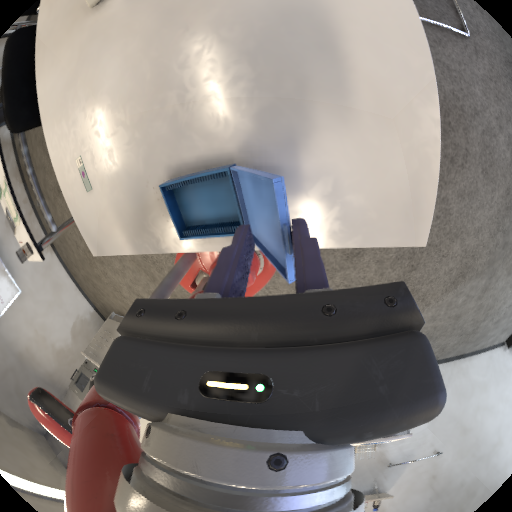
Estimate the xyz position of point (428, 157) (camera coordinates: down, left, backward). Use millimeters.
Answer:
(-112, -195, -151)

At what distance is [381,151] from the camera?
0.169m

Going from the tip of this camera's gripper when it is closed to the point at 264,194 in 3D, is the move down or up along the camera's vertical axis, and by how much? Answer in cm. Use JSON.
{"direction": "up", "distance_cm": 3.2}

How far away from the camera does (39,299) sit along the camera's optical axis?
1.812m

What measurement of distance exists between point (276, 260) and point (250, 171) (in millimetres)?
84

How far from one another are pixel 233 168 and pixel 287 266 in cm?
11.3

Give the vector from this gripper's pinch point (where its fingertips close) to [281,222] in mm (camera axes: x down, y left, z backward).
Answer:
(-5, -4, 18)

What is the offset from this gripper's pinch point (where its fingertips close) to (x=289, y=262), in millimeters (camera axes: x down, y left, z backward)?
(22, -13, -2)

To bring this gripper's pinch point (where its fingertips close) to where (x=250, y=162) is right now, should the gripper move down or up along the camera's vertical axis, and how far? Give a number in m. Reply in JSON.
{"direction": "up", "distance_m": 0.090}

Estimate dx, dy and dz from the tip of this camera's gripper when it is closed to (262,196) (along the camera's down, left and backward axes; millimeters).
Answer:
(-32, 7, -12)

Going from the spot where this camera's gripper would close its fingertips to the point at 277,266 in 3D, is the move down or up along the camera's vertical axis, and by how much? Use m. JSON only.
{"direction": "down", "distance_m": 0.027}

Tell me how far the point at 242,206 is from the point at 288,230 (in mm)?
107

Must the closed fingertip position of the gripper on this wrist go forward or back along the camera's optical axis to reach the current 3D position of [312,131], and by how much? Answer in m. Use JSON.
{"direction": "forward", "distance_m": 0.028}

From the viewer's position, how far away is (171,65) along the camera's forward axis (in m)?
0.152

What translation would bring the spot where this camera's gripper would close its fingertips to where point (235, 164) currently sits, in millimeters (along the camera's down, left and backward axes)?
(-90, 37, -69)

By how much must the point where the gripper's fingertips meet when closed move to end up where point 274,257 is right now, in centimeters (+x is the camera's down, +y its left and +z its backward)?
(1.9, -0.5, -4.4)

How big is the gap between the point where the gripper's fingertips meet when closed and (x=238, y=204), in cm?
9.3

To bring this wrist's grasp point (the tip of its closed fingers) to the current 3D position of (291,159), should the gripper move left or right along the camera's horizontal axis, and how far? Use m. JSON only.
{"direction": "right", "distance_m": 0.026}

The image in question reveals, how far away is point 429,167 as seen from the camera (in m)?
0.157

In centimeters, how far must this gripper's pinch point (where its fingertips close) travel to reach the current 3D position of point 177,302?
9.6
